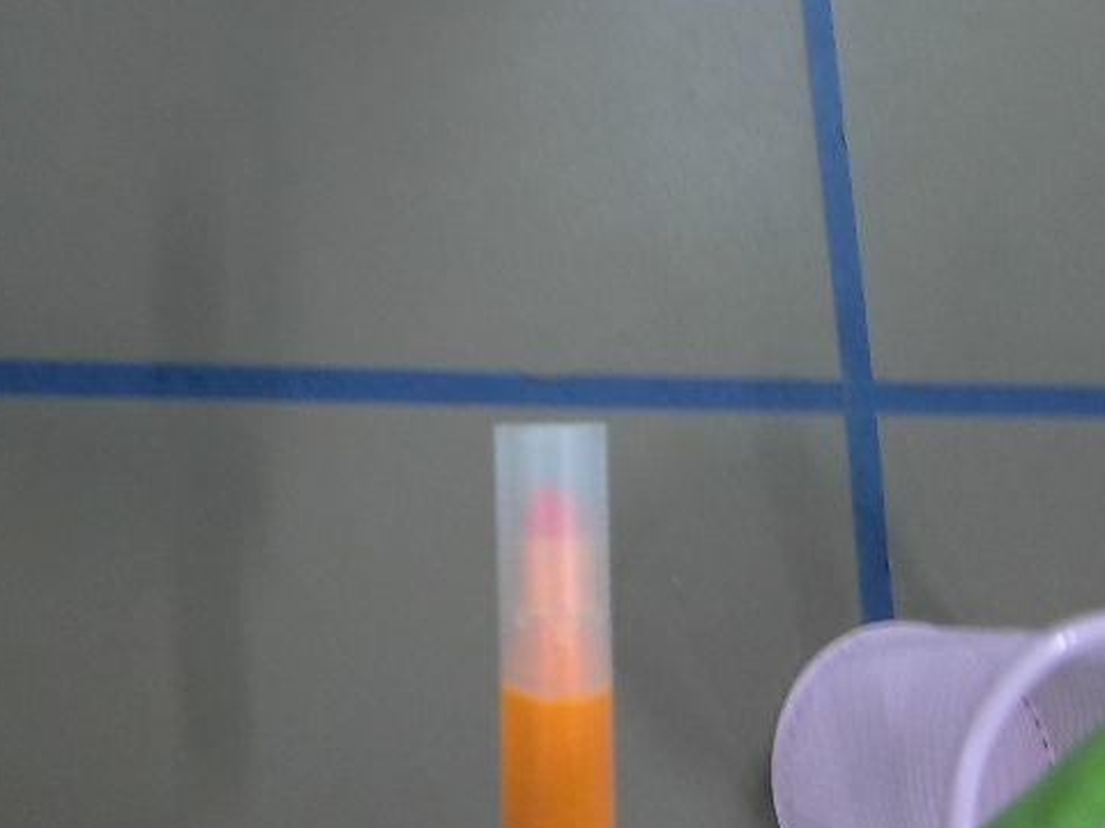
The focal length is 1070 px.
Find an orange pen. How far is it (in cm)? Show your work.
Pixel: (558, 755)
Edge pixels: (504, 660), (612, 658)
Span in pixels = √((612 - 504)² + (660 - 658)²) = 108 px
Real span ≈ 1.4 cm
Distance from the camera = focal length · real span / span in pixels = 1070 · 1.4 / 108 = 13.9 cm
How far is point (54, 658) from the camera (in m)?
0.281
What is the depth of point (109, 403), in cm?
29.8
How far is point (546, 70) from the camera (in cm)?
33.6
